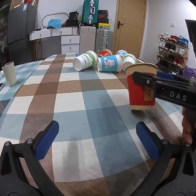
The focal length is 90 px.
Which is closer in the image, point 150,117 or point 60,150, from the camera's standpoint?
point 60,150

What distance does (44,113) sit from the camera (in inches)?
6.47

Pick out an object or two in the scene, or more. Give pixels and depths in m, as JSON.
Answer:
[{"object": "checked tablecloth", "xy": [77, 105], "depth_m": 0.194}]

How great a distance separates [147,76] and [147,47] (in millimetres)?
2792

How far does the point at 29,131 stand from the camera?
12.5 centimetres

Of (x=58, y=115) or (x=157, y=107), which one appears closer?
(x=58, y=115)

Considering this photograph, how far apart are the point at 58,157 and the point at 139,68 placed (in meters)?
0.199

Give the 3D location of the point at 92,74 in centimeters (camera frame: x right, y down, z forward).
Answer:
(-1.9, -8.7, 32.8)

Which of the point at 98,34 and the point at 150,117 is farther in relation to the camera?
the point at 98,34

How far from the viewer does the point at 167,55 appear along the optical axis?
1398 millimetres

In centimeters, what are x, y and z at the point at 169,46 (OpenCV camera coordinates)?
(138.7, -97.8, 117.6)

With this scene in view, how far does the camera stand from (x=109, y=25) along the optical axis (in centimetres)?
147.7

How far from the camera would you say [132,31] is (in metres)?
1.948

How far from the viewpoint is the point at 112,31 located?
1461mm

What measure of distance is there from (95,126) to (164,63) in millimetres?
2141

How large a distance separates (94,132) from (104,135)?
0.062 ft

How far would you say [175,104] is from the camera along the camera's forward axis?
226 mm

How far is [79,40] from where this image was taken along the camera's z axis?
1.470 metres
